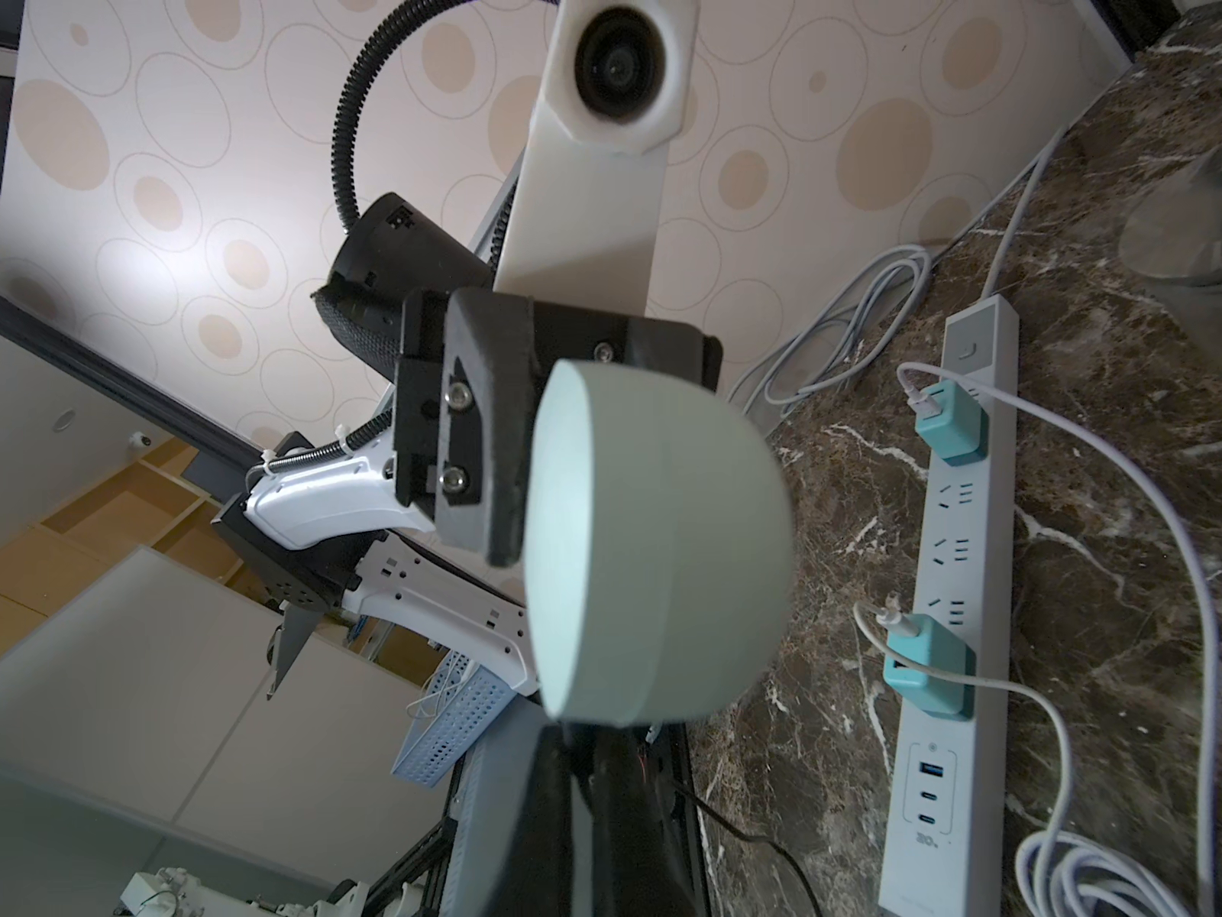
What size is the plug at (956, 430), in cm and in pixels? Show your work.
Physical size: about 6.2 cm
Edge pixels: (926, 389), (979, 460)
Size in the image = sqrt((979 - 926)^2 + (460 - 389)^2) = 89 px
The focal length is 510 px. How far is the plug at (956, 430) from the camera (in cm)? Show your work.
Depth = focal length * physical size / size in the image = 510 * 6.2 / 89 = 35.5 cm
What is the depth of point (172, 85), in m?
0.572
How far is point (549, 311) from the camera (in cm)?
14.7
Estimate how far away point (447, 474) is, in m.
0.139
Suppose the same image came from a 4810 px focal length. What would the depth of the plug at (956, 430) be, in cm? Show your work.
Depth = focal length * physical size / size in the image = 4810 * 6.2 / 89 = 335.1 cm
